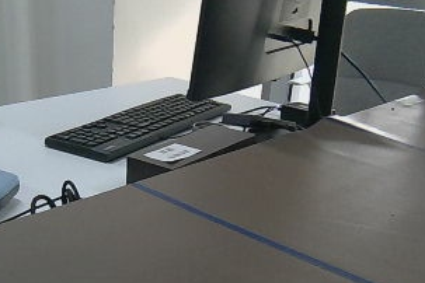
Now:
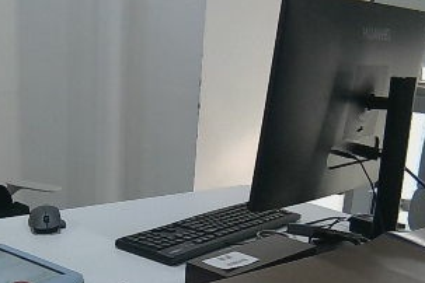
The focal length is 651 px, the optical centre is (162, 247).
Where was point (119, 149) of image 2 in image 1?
[30, 44]
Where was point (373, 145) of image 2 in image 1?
[307, 27]
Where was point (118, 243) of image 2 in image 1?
[48, 141]
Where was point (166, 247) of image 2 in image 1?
[99, 143]
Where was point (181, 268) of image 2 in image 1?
[120, 164]
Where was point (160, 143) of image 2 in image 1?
[74, 36]
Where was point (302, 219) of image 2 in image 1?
[233, 109]
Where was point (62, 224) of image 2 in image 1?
out of view
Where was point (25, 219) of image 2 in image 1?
out of view
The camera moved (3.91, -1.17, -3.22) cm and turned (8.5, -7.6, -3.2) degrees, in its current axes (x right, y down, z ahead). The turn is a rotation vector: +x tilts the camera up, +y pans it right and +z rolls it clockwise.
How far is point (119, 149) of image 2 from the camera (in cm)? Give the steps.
In image 1: (30, 44)
Lens distortion: small
Without the rotation = (30, 44) rotated by (-8.5, 7.6, 3.2) degrees = (129, 144)
Disparity in x = 129 - 119 = 10 px
Pixels from centre = 129 - 162 = -33 px
Depth = (focal length * move right - pixels from centre * move ahead) / disparity = (651 * 3.91 - (-33) * (-3.22)) / 10 = (2545.41 - 106.26) / 10 = 2439.15 / 10 = 243.9 cm
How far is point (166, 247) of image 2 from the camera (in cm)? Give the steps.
In image 1: (99, 143)
Lens distortion: small
Without the rotation = (99, 143) rotated by (-8.5, 7.6, 3.2) degrees = (189, 240)
Disparity in x = 189 - 166 = 23 px
Pixels from centre = 189 - 162 = 27 px
Depth = (focal length * move right - pixels from centre * move ahead) / disparity = (651 * 3.91 - 27 * (-3.22)) / 23 = (2545.41 - (-86.94)) / 23 = 2632.35 / 23 = 114.5 cm
